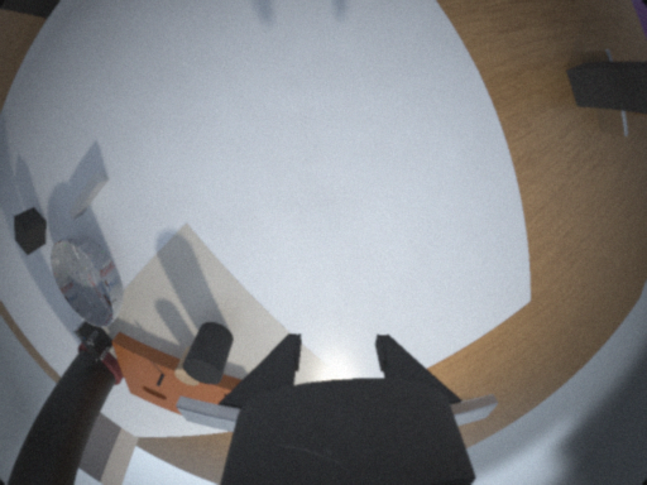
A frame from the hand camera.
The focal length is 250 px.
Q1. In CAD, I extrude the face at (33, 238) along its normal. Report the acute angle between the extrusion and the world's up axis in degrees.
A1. 89

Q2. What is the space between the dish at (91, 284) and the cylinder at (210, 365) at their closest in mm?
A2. 92

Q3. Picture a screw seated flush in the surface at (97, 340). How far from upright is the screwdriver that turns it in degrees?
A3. 90

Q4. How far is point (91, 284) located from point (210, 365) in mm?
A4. 179

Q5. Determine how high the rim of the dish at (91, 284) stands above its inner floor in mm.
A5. 21

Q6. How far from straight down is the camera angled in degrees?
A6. 23

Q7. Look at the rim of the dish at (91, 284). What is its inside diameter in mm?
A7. 105

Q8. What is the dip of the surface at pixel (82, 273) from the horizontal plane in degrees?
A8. 0

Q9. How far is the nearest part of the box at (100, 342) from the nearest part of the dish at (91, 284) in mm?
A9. 20

